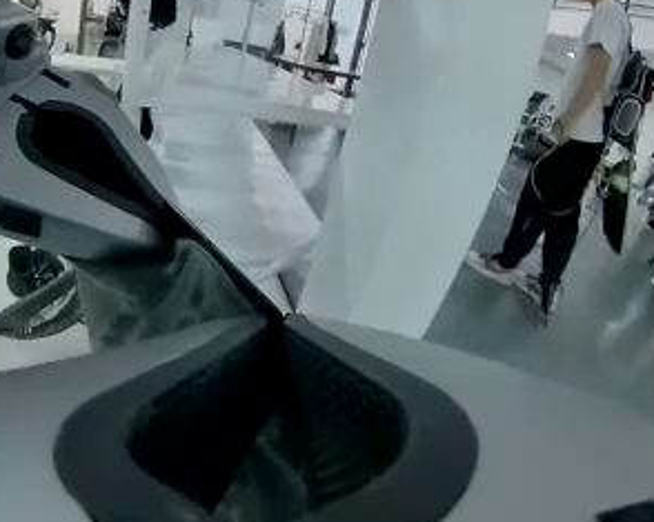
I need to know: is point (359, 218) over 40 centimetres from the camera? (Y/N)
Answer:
Y
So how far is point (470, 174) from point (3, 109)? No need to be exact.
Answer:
They're about 65 centimetres apart.
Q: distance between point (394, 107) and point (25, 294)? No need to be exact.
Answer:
It's about 102 centimetres.
